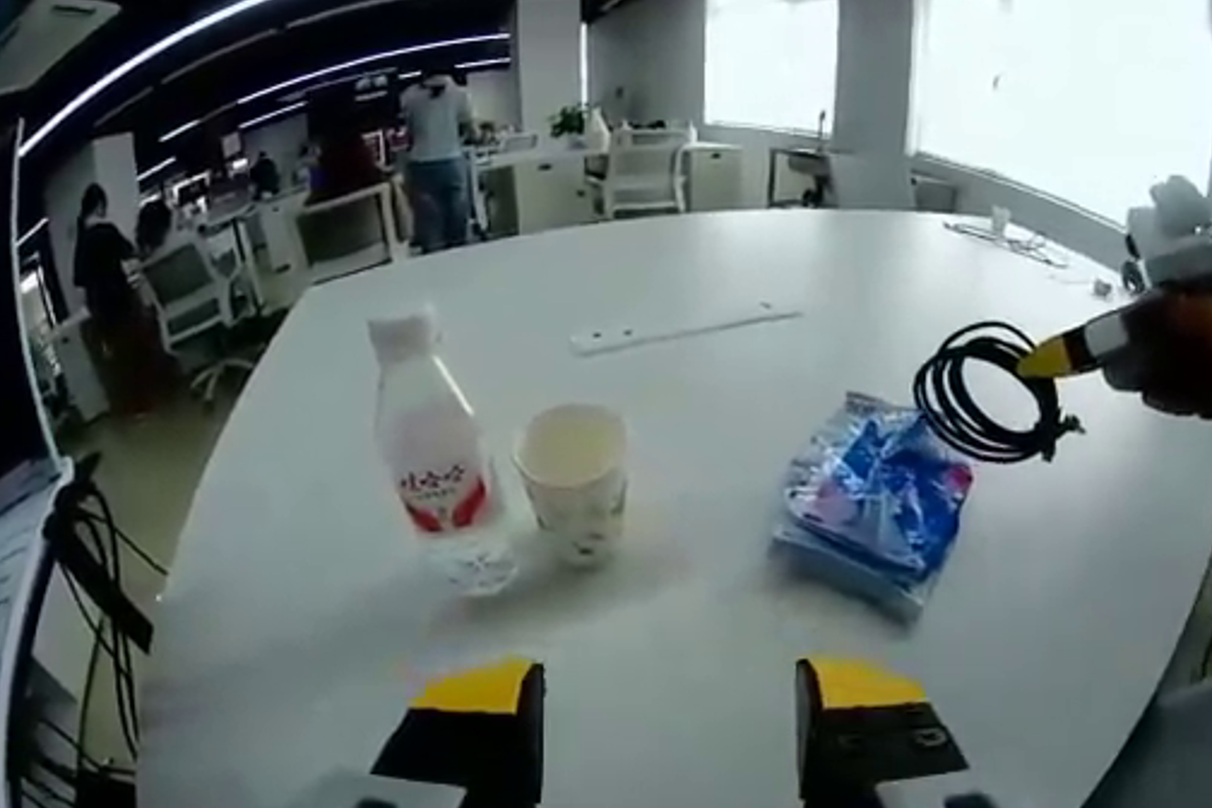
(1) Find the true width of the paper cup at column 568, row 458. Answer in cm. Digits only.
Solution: 5.4
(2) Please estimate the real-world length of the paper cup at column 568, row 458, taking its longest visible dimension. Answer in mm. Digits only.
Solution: 95
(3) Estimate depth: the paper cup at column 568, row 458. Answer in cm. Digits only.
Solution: 30.5
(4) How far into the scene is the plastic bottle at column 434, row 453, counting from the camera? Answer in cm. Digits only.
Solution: 21.6
